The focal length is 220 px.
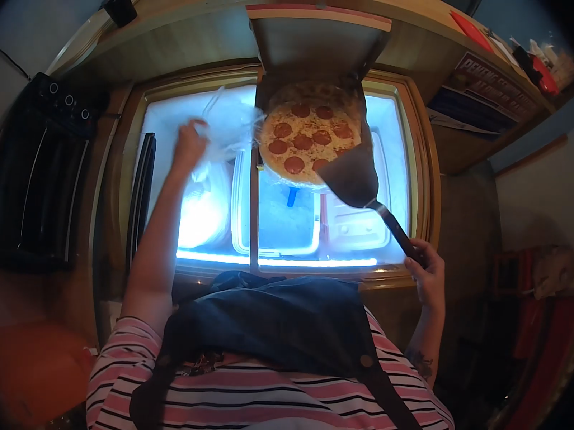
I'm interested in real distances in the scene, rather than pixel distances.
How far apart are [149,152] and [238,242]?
16.20 inches

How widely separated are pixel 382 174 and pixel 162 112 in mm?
795

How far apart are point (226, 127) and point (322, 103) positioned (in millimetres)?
238

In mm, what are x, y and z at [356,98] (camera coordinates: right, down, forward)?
(191, -311, 513)

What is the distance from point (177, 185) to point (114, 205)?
1.233ft

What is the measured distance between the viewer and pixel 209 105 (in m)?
0.396

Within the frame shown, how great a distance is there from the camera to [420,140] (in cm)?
50.9

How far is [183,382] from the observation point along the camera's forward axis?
129mm

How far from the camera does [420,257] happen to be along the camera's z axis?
0.328 m

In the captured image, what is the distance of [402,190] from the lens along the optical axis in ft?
1.954

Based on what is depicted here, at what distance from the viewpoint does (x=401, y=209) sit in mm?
596

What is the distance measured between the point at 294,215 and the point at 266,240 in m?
0.165

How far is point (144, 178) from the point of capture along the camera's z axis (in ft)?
1.532

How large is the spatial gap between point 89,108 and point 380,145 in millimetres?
1041

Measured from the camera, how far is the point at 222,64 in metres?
0.548

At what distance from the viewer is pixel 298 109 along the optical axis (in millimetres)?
482

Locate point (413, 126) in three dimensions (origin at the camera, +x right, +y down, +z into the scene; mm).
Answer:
(361, -247, 516)

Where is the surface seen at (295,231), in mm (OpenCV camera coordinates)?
(38, 72, 955)
